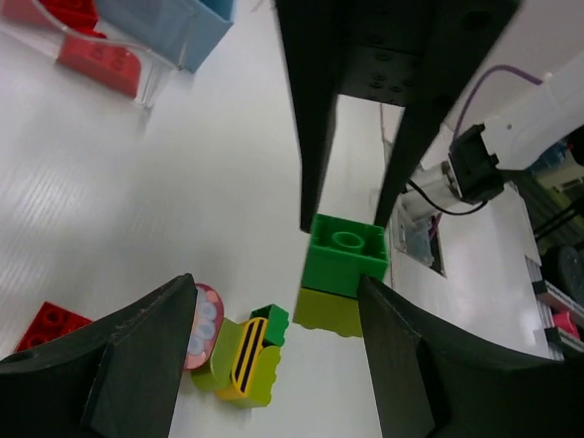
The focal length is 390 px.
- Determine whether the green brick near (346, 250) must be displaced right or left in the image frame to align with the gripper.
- Left.
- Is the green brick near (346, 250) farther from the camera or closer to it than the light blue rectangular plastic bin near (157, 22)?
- Closer.
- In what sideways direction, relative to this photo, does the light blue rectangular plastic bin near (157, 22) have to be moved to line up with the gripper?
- Right.
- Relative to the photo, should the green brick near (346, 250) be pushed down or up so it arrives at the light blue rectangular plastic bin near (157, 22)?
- Up.
